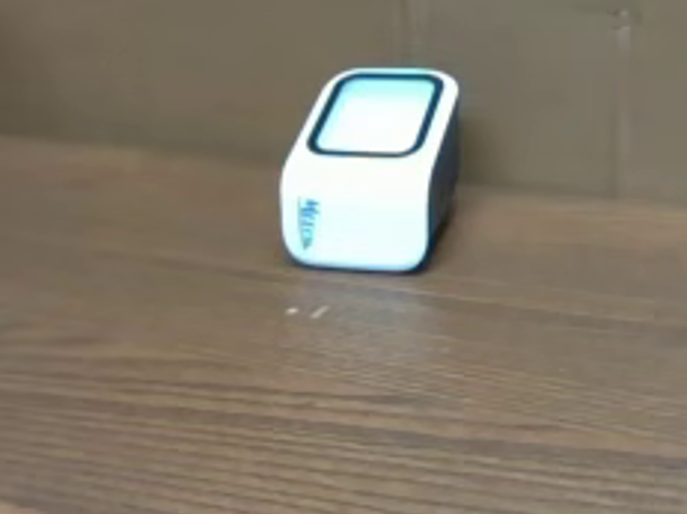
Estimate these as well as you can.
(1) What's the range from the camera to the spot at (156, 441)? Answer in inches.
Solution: about 17.5 inches
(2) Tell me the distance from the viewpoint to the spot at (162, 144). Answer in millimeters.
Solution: about 817 millimeters
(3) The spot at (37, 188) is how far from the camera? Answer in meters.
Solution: about 0.755 meters
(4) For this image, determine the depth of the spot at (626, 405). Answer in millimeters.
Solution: about 428 millimeters
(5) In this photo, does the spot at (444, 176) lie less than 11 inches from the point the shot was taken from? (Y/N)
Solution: N
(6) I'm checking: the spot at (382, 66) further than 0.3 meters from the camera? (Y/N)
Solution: Y
